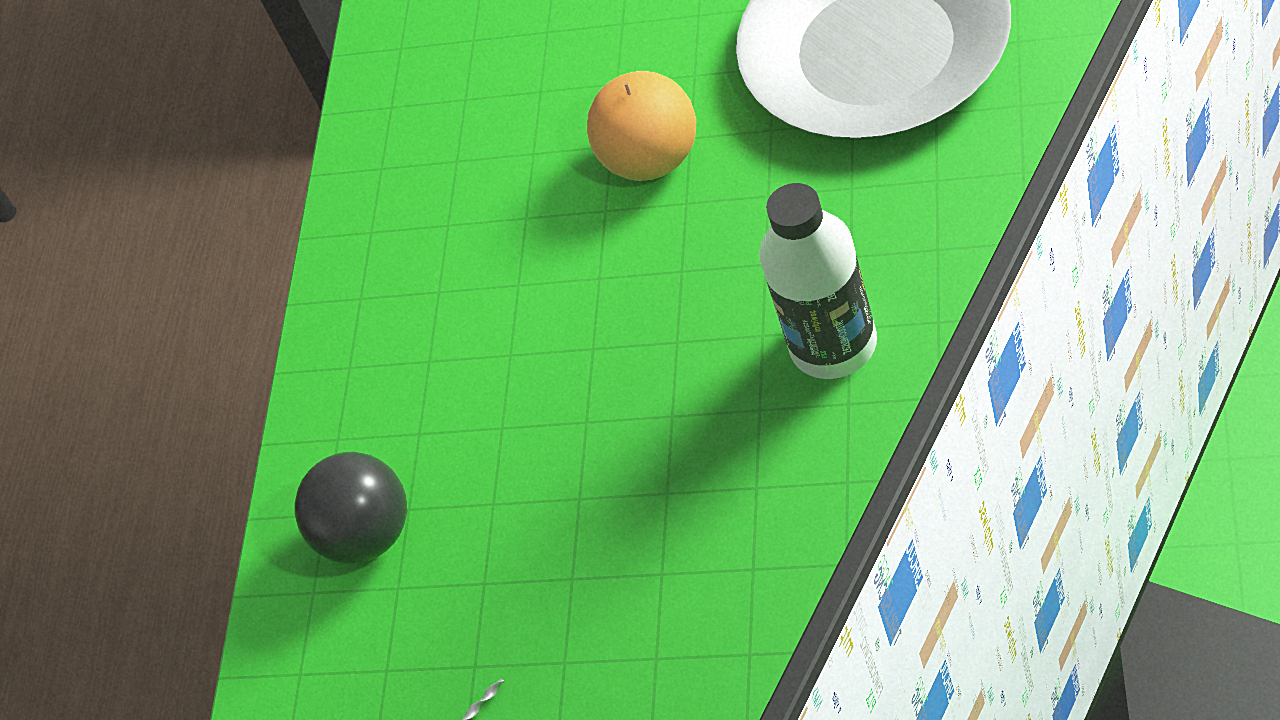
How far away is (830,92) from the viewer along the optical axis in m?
1.455

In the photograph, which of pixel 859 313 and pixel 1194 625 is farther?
pixel 859 313

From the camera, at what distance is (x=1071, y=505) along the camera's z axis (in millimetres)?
889

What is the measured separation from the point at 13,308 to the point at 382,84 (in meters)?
1.258

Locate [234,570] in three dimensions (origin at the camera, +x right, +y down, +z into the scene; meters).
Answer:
(-0.435, 0.226, 2.388)

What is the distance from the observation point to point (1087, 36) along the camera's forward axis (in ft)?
4.712

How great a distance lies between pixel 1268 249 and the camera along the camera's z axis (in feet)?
3.574

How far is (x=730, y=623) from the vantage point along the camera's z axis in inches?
49.71

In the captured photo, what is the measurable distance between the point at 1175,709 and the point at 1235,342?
20.8cm

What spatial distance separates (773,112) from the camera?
1.436m

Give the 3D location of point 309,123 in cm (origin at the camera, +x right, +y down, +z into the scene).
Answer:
(-40.5, -29.0, 272.7)

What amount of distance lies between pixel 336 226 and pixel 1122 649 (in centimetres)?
60.6

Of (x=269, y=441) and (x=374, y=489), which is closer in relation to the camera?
(x=374, y=489)

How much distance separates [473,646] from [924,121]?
17.09 inches

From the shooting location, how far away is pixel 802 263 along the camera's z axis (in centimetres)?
125.2

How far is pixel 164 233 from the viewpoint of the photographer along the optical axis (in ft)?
8.800

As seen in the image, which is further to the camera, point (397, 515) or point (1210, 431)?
point (397, 515)
